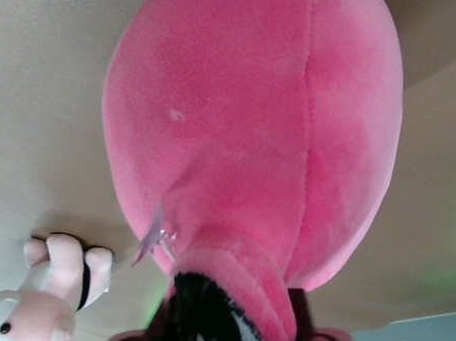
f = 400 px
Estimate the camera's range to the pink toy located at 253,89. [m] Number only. 0.134
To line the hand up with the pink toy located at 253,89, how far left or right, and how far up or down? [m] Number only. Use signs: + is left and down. -0.008, -0.088
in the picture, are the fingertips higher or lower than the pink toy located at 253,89 lower
